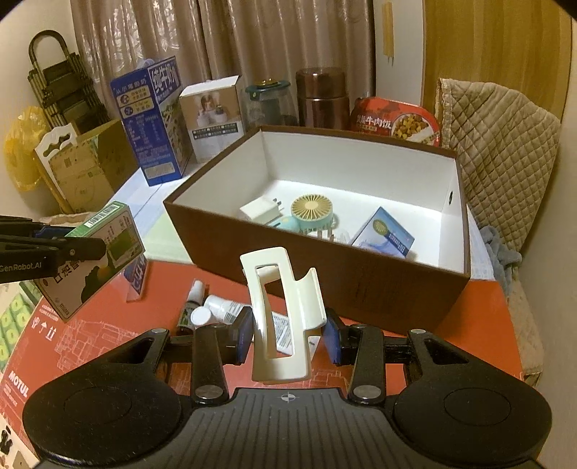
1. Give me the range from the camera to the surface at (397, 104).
472 millimeters
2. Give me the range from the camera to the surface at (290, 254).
258 millimeters
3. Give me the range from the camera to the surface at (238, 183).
442 millimeters
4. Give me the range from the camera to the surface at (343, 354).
94 millimeters
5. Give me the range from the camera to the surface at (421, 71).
496 millimeters
